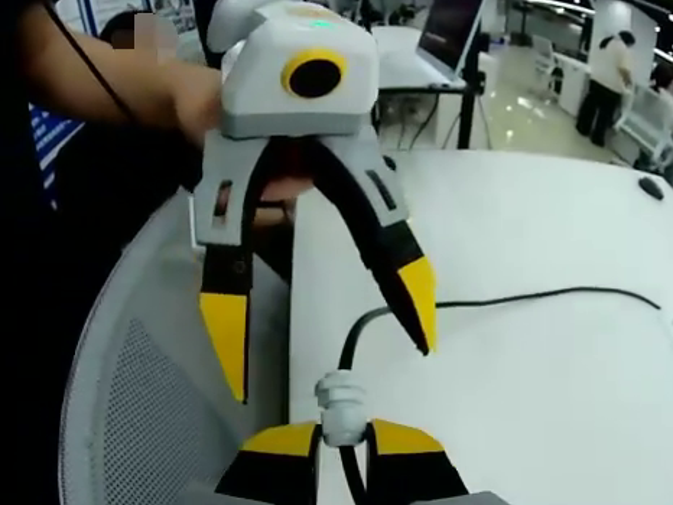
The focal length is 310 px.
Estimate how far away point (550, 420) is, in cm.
23.3
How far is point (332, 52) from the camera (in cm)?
10.0
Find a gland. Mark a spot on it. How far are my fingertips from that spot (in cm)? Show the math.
Where the fingertips would meet: pixel (340, 414), depth ≈ 12.5 cm
Gland: pixel (342, 409), depth ≈ 11.6 cm
Ahead = object depth - fingertip depth = 11.6 - 12.5 = -0.9 cm
Right of the fingertips ≈ 0.1 cm
Down from the fingertips ≈ -0.7 cm
Total distance = √(ahead² + right² + down²) = √((-0.9)² + 0.1² + (-0.7)²) = 1.1 cm
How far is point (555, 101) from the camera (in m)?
2.889
